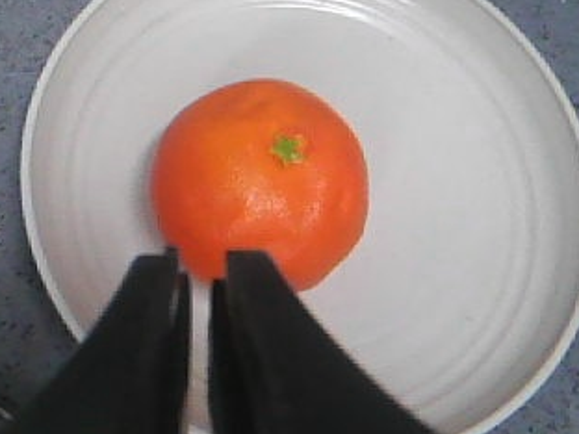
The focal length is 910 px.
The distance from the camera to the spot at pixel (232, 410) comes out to 0.10 m.
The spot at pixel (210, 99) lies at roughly 0.30 m from the camera.
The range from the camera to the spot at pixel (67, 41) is 0.31 m.
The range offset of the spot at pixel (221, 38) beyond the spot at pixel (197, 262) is 0.06 m.
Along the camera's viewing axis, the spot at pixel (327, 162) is 0.29 m out.
